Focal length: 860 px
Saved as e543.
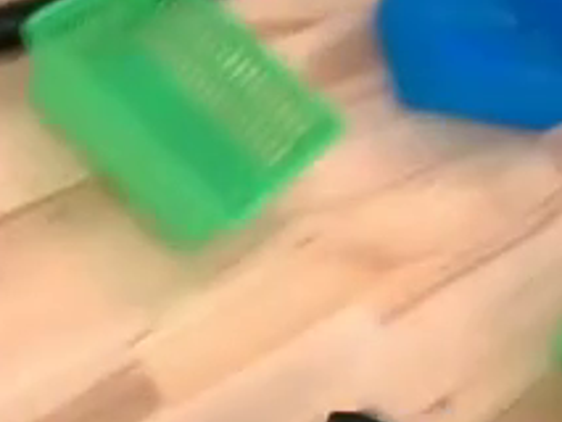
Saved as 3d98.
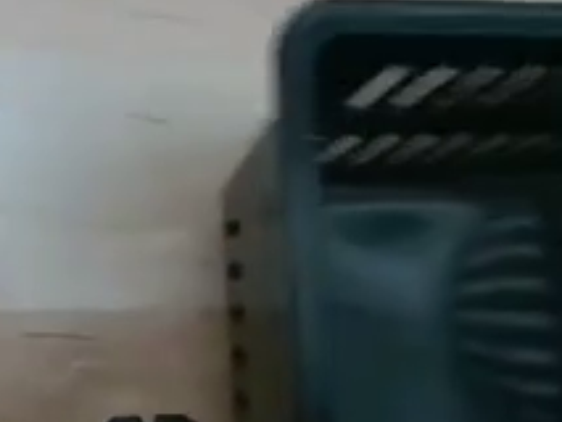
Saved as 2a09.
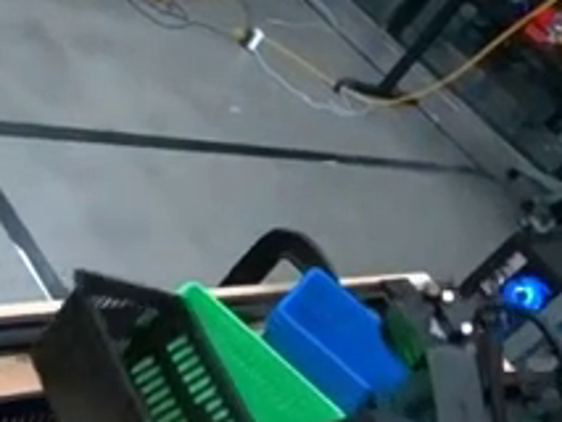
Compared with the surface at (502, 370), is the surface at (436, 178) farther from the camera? Yes
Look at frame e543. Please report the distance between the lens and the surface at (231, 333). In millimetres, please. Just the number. 464
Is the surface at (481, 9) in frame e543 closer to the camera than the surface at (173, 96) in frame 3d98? No
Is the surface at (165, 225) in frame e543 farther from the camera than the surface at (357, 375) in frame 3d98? Yes
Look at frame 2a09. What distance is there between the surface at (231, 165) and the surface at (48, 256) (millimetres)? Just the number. 1218
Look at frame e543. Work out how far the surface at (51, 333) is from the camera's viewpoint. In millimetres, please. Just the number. 410
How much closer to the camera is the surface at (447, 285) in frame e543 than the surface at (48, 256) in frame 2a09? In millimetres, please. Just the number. 1556
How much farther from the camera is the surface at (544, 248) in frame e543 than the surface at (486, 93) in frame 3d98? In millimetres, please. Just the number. 489
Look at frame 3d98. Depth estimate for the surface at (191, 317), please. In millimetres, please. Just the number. 150
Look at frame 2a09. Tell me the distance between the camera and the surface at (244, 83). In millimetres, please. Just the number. 3990
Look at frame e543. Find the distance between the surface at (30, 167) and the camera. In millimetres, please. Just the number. 454
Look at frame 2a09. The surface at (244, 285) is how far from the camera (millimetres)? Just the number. 816
